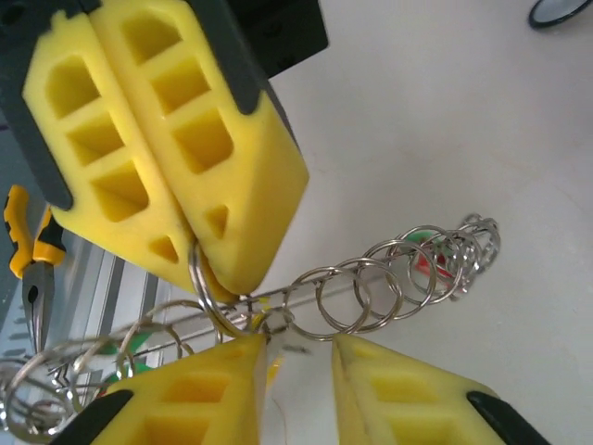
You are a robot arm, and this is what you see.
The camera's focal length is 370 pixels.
What's the distance to the spot at pixel <97, 314> from the camera position? Answer in a sentence.
I'd say 24.5 cm.
In three-dimensional space, how far apart are the spot at pixel <24, 240> and the spot at pixel <278, 61>? Tell me briefly.
Somewhere around 25.5 cm.
Tell me how far into the scene the spot at pixel <278, 61> sits, measured from the camera. Tell me briefly.
Somewhere near 12.4 cm.
What's the distance between the spot at pixel <104, 196> and the spot at pixel <416, 141>? Answer in a sentence.
The distance is about 22.3 cm.
